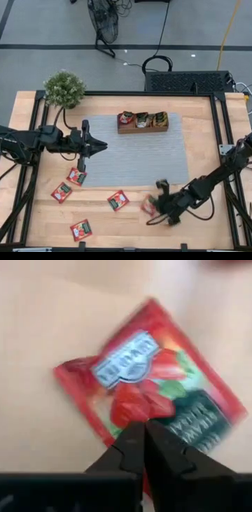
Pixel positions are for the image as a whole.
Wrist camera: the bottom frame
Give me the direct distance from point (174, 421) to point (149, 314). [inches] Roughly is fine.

Approximately 2 in.

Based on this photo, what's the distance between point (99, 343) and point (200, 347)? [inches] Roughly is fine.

About 2 in.

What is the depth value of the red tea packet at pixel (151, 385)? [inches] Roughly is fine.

About 4 in from the camera.

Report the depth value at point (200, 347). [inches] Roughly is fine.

Point (200, 347) sits about 5 in away.

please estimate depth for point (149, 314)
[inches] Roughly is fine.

It's roughly 5 in from the lens.

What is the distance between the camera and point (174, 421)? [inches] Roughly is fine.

Estimated at 4 in.

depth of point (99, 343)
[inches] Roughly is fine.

Roughly 5 in from the viewpoint.

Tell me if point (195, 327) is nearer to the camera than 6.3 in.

yes

